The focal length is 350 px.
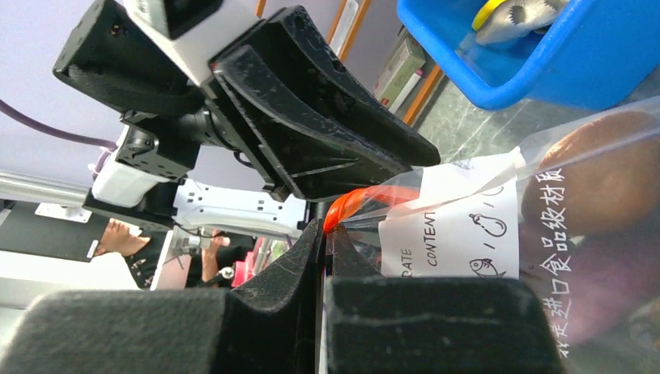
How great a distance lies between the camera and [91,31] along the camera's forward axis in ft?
0.655

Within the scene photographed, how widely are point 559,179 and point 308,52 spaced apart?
142mm

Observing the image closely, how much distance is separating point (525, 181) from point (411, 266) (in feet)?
0.175

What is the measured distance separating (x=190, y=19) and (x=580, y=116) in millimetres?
335

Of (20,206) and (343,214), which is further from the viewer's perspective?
(20,206)

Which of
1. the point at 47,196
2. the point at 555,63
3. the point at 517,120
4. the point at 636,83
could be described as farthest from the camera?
the point at 47,196

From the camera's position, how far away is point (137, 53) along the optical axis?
0.218 m

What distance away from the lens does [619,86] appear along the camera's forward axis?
10.29 inches

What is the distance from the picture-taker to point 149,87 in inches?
9.03

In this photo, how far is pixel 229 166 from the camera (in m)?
0.808

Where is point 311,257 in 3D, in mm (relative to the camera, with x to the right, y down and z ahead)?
(-5, 21, 105)

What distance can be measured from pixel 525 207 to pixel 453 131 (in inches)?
15.20

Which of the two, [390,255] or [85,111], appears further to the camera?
[85,111]

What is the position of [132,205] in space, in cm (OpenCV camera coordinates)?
(-26.6, 2.4, 48.0)

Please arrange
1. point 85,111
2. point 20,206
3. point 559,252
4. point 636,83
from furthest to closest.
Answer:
point 20,206 → point 85,111 → point 636,83 → point 559,252

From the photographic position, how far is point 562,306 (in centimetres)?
12.8

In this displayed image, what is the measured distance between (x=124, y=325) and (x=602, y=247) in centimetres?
15.1

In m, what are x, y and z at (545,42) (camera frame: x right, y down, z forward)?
(0.138, -0.092, 0.217)

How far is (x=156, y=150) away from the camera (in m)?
0.287

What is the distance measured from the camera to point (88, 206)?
46.5 cm

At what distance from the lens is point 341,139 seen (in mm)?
189

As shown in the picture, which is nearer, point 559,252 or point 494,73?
point 559,252

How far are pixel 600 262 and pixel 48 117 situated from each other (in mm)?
900
